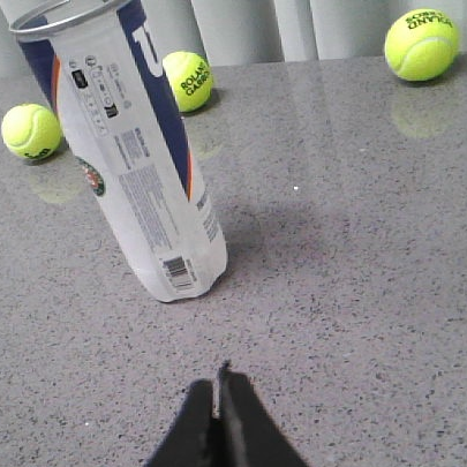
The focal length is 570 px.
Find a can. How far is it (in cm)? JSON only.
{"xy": [93, 60], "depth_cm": 29.0}
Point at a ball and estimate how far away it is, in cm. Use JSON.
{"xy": [30, 126], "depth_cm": 66.3}
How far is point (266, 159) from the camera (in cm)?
54.7
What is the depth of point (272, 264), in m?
0.426
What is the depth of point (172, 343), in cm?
39.2
